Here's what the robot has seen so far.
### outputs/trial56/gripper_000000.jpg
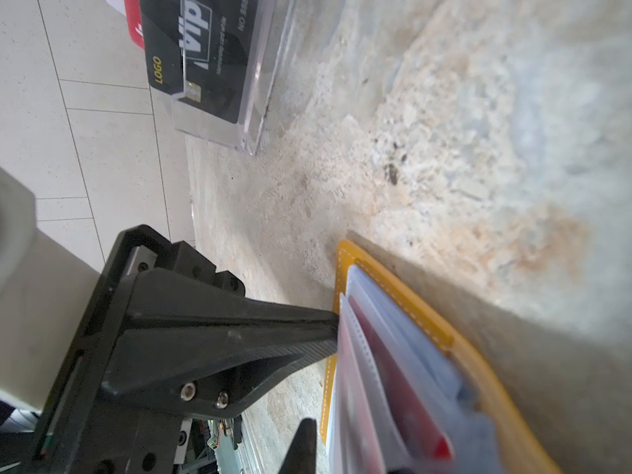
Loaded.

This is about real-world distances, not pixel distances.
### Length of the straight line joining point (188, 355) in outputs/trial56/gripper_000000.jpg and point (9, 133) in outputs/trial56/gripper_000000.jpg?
613 millimeters

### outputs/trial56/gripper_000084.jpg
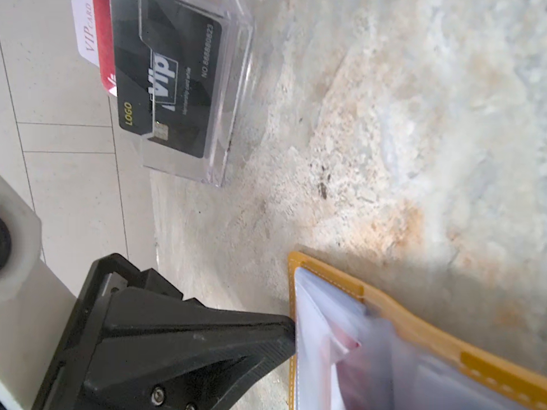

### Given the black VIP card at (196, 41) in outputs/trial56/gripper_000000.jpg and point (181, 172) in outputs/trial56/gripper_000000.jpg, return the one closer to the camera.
the black VIP card at (196, 41) in outputs/trial56/gripper_000000.jpg

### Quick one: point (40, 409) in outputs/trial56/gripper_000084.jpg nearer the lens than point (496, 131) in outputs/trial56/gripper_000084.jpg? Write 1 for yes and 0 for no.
0

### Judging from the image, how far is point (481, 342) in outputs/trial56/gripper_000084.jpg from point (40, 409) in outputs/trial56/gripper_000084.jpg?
158 millimeters

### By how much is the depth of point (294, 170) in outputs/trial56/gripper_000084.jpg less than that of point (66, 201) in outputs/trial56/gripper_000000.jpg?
400 millimeters

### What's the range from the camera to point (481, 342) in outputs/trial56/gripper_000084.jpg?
77 millimeters

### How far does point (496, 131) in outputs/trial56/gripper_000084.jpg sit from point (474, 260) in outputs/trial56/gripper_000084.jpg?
26 millimeters

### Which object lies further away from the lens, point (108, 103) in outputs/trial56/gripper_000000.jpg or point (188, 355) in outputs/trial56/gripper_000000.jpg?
point (108, 103) in outputs/trial56/gripper_000000.jpg

